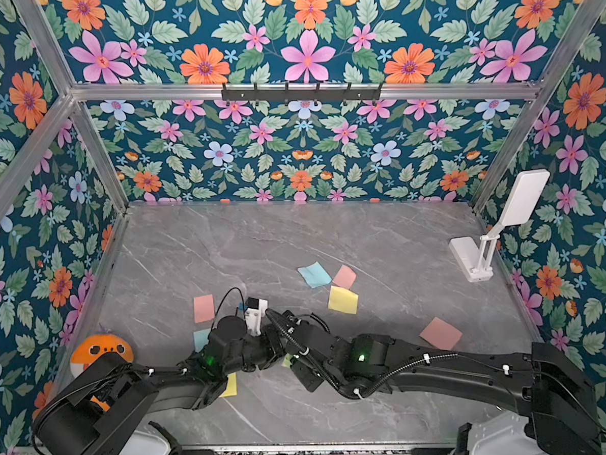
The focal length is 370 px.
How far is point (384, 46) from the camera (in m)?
0.87
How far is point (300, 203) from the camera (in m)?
1.24
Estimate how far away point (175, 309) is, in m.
0.99
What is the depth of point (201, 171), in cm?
116.7
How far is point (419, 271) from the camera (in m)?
1.06
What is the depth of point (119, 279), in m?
1.06
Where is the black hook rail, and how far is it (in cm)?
(256, 94), 93.6 cm
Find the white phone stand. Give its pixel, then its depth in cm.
(527, 186), 81.6 cm
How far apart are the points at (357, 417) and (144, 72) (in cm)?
95.4
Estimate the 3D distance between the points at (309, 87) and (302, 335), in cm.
64.3
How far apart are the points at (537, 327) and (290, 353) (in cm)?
79.0
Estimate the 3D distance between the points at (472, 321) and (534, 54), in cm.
66.6
